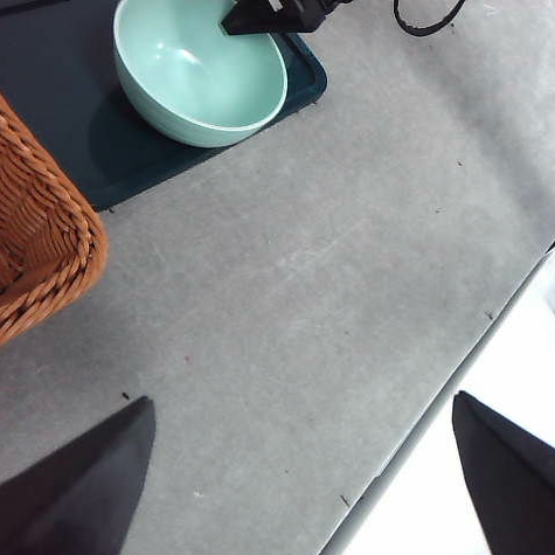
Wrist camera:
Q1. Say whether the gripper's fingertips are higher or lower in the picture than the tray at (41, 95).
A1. Lower.

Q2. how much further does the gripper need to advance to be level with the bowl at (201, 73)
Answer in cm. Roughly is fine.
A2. Approx. 35 centimetres.

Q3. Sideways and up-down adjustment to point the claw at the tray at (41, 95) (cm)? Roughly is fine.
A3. Left: 18 centimetres and up: 6 centimetres.

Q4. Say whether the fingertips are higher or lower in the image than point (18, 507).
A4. Higher.

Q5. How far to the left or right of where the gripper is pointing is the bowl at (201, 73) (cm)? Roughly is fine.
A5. Left: 8 centimetres.

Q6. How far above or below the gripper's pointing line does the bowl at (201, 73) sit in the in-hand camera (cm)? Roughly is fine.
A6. Up: 8 centimetres.

